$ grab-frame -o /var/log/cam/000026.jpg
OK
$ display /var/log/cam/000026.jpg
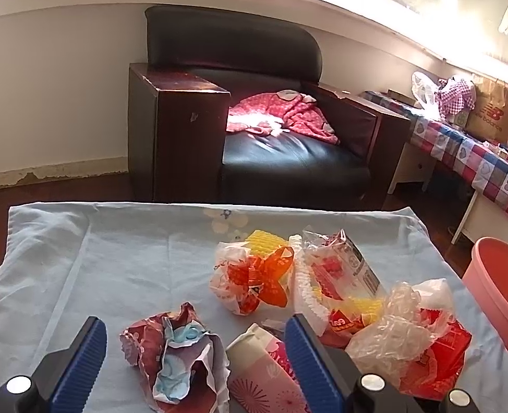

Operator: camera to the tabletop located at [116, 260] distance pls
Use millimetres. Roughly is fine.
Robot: 279mm.
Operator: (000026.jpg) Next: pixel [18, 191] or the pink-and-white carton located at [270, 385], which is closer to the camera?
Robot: The pink-and-white carton located at [270, 385].
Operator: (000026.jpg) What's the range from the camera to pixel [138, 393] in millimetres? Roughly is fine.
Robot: 175mm.
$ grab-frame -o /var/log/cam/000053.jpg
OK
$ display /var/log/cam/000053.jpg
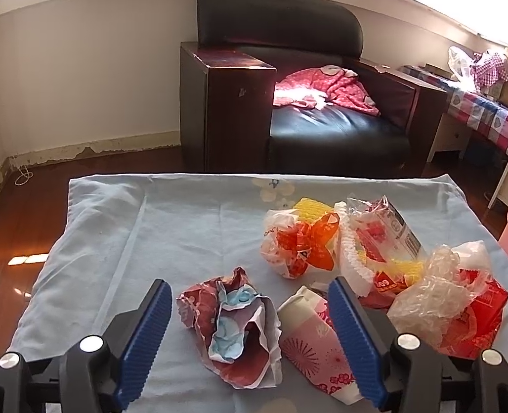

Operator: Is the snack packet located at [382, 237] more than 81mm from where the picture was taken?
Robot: Yes.
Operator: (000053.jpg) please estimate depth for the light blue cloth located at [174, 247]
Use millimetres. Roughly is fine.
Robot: 281mm.
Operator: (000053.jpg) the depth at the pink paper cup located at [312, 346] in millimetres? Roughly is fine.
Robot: 178mm.
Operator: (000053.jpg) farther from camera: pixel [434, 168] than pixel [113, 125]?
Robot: Yes.
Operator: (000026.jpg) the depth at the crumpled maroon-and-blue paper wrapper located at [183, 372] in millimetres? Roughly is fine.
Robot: 169mm.
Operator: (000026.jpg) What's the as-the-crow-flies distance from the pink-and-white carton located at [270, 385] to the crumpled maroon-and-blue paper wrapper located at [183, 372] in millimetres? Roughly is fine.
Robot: 53mm.
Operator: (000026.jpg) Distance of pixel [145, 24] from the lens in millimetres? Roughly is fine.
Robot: 1145mm.
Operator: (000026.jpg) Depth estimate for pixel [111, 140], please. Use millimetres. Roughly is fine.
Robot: 1366mm.
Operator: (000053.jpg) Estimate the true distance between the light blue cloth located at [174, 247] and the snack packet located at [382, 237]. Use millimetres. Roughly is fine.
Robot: 186mm.
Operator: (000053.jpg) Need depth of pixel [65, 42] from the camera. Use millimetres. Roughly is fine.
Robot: 1010mm.
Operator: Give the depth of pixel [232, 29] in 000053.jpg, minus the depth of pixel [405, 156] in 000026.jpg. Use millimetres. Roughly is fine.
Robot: -655mm.
